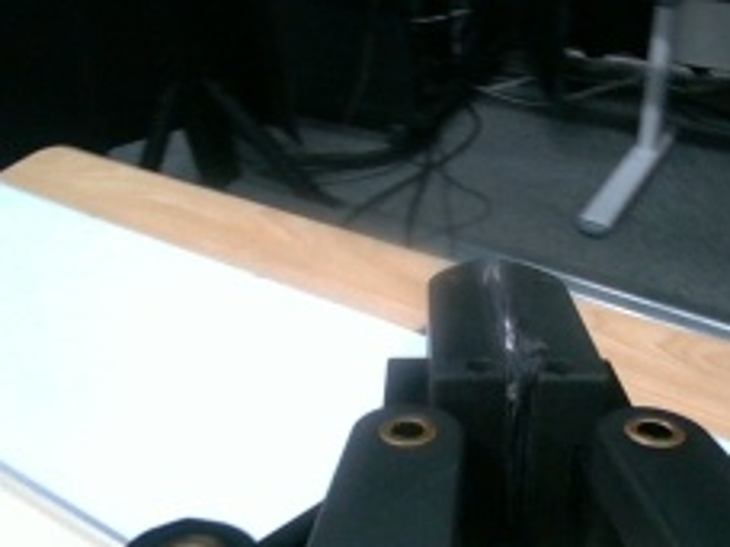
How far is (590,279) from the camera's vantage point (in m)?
1.41

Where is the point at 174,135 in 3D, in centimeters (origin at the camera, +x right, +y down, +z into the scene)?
(-49.2, -35.8, 187.0)

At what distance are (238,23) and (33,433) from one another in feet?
4.50

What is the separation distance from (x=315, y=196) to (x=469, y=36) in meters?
0.68

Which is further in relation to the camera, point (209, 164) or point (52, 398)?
point (209, 164)

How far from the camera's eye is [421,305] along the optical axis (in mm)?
522

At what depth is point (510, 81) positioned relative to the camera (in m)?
2.13

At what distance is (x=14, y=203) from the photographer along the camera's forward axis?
678 millimetres

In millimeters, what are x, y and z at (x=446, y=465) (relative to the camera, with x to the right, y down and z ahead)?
(8, 19, 68)

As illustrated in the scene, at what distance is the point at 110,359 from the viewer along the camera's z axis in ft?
1.62

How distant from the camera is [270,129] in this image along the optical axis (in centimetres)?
182.6

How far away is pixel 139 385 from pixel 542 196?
4.410 ft

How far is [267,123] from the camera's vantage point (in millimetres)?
1809

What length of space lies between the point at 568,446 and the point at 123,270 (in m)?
0.54

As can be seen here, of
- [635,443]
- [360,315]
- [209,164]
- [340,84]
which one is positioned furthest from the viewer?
[209,164]

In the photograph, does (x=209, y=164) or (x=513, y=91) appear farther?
(x=513, y=91)

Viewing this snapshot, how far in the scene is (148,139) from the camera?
1.71 metres

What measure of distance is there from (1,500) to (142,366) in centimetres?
11.5

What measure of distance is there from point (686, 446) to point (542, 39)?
1988mm

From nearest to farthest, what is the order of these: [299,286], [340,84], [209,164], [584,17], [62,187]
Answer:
[299,286]
[62,187]
[340,84]
[209,164]
[584,17]

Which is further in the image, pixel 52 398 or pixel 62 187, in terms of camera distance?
pixel 62 187

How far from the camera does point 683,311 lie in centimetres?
130.1

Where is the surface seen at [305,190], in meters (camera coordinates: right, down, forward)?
(-0.144, -0.208, 1.773)
